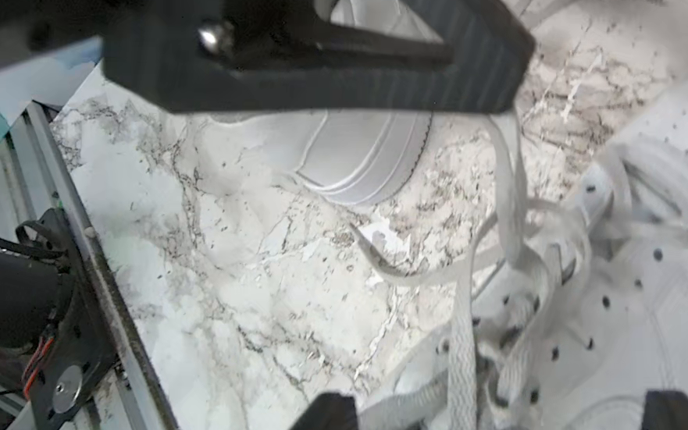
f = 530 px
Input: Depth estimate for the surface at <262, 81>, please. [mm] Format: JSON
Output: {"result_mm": 108}
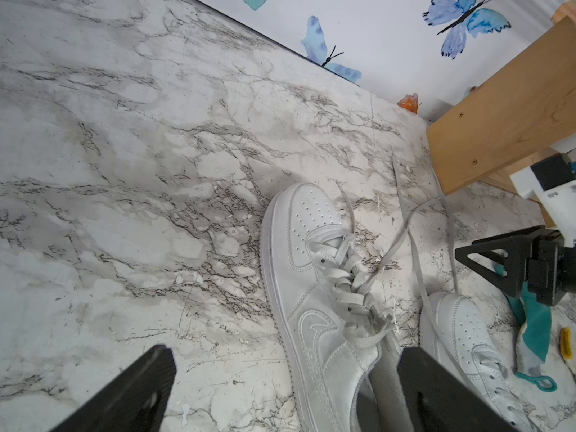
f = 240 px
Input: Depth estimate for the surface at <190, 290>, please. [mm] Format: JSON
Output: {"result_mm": 250}
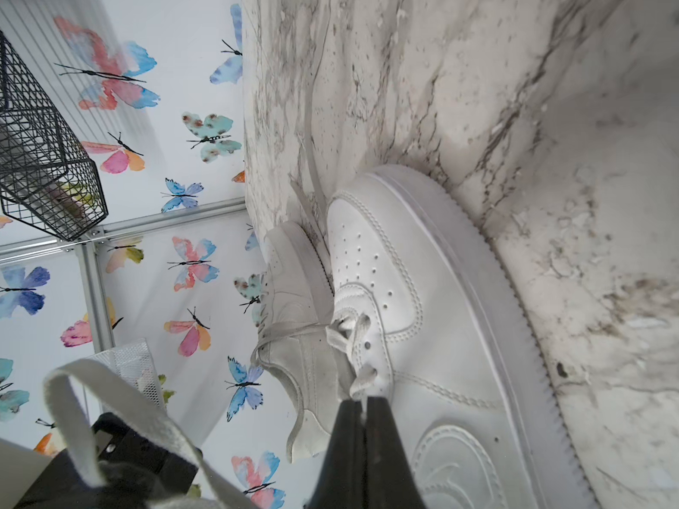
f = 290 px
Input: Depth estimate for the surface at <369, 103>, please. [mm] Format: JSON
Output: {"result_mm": 207}
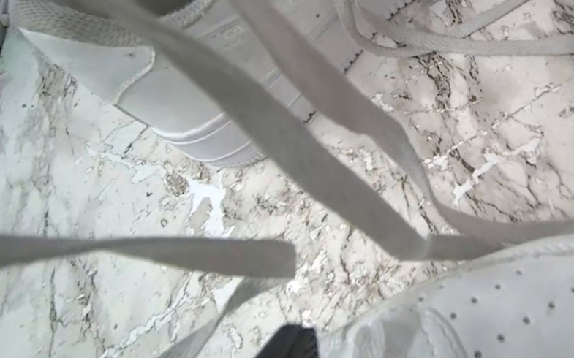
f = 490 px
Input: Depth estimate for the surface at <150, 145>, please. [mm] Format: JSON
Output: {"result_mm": 327}
